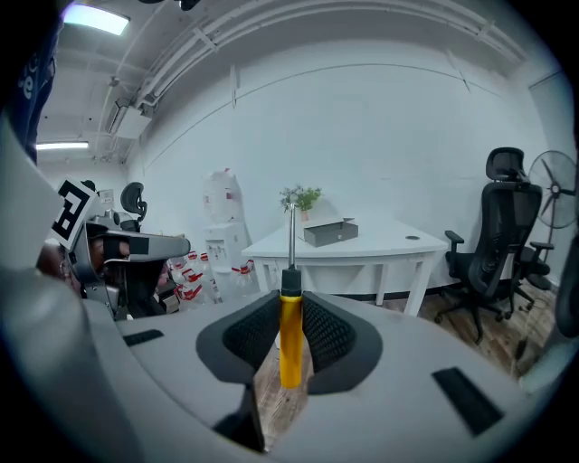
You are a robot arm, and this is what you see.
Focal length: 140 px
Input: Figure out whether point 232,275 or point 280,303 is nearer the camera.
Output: point 280,303
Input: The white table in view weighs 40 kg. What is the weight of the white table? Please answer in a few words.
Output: 40 kg.
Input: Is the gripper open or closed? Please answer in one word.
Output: Closed
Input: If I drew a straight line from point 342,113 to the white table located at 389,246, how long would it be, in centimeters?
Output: 108.1
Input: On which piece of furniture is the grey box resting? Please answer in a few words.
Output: On the white table.
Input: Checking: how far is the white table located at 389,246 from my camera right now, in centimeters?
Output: 47.4
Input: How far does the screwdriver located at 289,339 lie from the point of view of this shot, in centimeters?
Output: 9.9
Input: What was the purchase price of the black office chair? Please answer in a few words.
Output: The photo cannot tell.
